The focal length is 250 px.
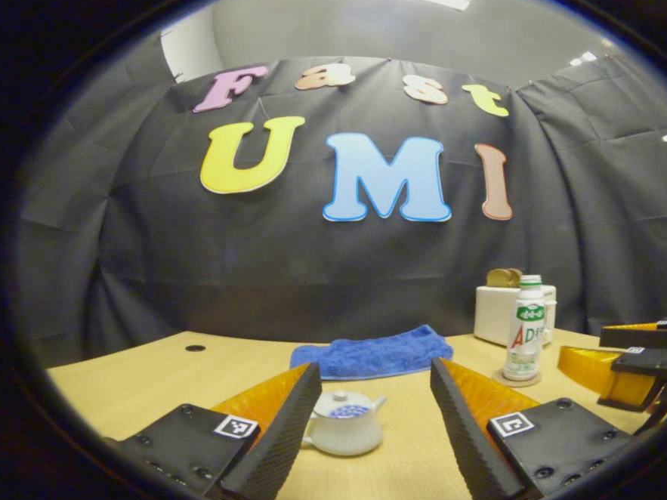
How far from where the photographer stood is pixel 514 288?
44.4cm

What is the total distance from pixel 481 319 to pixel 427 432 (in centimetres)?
46.1

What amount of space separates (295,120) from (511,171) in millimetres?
836

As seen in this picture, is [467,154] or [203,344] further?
[467,154]

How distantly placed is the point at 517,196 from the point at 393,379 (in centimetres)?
80.7

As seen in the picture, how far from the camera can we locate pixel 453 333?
0.621 metres

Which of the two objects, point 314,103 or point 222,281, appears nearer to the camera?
point 222,281

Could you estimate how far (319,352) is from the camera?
0.501 metres

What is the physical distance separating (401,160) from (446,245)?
335mm

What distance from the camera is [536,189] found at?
2.110 feet

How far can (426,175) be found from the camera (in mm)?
674

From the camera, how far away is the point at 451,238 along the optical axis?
25.58 inches

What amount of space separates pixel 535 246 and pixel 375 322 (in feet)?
2.125

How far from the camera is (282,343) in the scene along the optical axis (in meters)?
0.656

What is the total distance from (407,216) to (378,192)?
11.5cm

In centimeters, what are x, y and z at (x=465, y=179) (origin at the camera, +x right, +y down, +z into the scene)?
(42.9, -27.5, 67.4)

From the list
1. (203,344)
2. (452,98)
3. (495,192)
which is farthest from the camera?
(452,98)

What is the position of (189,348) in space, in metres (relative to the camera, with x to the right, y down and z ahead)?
(-0.431, 0.310, 0.545)

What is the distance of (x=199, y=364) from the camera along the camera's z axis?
45.1 centimetres

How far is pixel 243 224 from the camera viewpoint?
0.682 meters

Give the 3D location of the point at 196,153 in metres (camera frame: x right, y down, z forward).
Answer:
(-0.530, -0.404, 0.717)

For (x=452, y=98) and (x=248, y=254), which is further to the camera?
(x=452, y=98)

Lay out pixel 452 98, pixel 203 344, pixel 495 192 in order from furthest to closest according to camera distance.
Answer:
pixel 452 98 → pixel 495 192 → pixel 203 344
